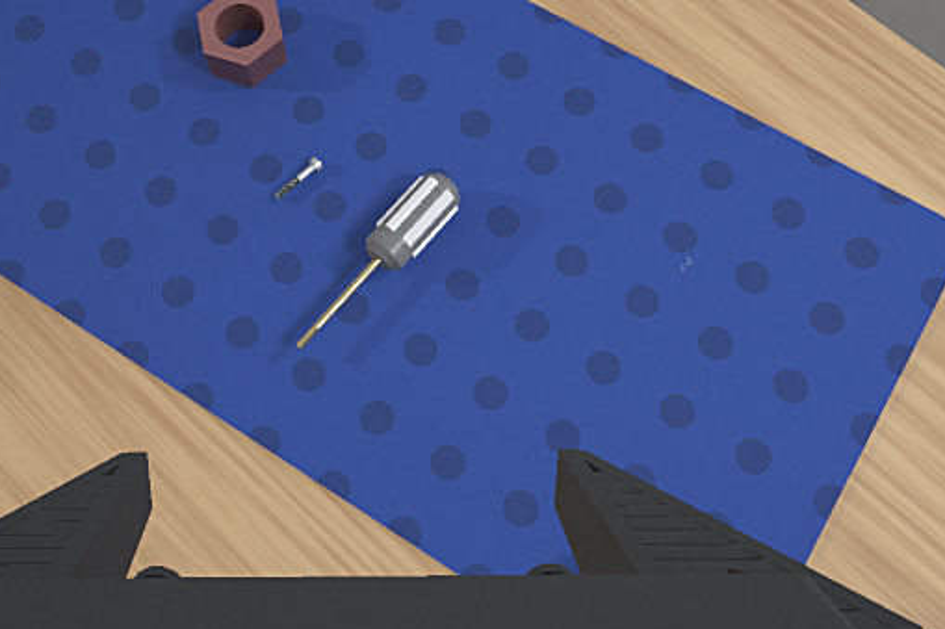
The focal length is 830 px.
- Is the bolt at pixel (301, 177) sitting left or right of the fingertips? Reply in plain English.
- In the photo, the bolt at pixel (301, 177) is found to the left of the gripper.
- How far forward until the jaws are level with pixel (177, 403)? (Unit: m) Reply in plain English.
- Depth-wise, along the approach, pixel (177, 403) lies in front of the fingers by 0.179 m.
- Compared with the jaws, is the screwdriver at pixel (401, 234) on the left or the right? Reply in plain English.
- For alignment with the screwdriver at pixel (401, 234), the direction of travel is right.
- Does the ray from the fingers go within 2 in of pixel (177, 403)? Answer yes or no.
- No.
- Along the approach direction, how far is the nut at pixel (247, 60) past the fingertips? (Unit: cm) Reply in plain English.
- Counting only the direction the gripper points, the nut at pixel (247, 60) is ahead of the jaw tips by 23.4 cm.
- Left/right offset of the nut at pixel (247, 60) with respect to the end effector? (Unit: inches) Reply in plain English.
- For the fingers to line up with the nut at pixel (247, 60), the hand should shift 1.6 in left.
